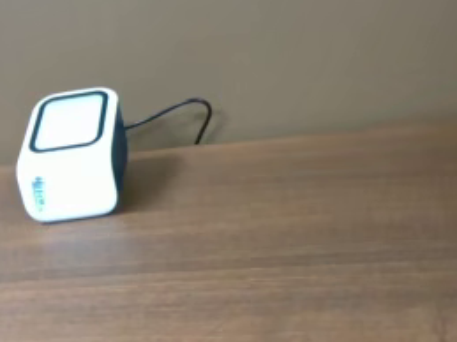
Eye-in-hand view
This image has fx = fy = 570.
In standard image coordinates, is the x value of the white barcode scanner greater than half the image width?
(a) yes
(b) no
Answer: (b)
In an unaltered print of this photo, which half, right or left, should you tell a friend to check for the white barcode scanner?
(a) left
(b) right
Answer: (a)
